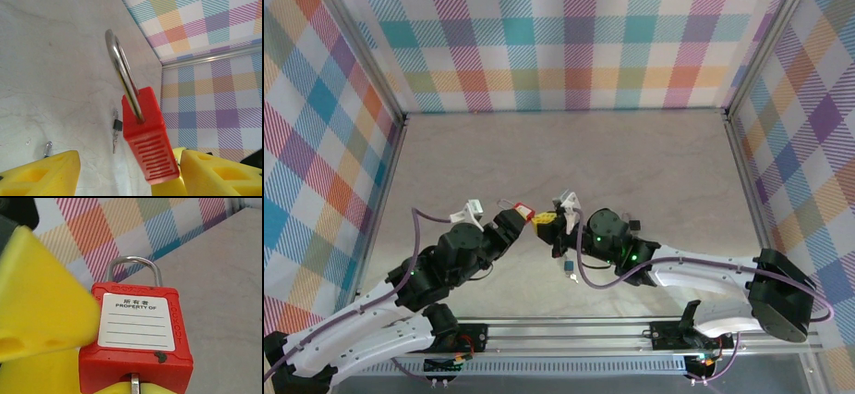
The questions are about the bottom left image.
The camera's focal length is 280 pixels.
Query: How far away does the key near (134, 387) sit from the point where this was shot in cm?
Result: 8.4 centimeters
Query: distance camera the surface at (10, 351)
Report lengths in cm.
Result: 7.8 centimeters
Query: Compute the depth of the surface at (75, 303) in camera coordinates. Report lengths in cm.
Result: 8.7 centimeters
